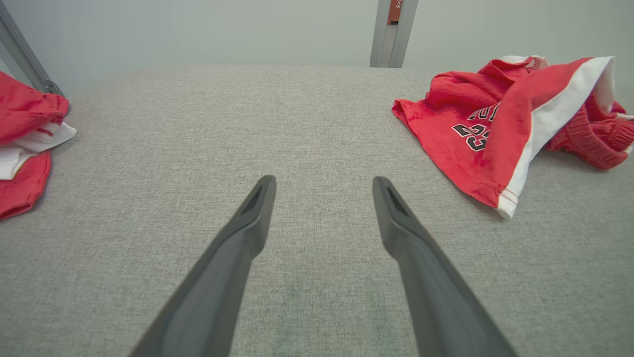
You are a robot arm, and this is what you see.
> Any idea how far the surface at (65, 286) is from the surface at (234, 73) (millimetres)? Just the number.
323
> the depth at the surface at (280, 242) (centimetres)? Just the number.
16.5
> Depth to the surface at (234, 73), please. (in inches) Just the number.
14.7
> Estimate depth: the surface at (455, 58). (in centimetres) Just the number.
69.4
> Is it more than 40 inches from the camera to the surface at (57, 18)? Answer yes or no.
no
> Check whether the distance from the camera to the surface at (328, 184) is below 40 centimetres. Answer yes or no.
yes
